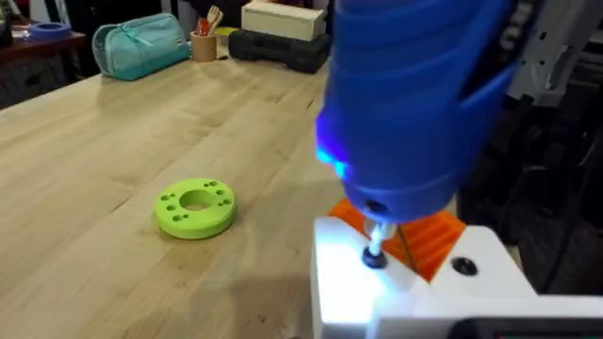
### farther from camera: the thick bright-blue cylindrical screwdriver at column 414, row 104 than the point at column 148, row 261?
No.

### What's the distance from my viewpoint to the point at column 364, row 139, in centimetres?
10.5 centimetres.

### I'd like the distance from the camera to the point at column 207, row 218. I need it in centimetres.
36.9 centimetres.

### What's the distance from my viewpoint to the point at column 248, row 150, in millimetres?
525 millimetres.

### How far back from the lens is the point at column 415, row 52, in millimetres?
88 millimetres.

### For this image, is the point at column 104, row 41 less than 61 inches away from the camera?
Yes.

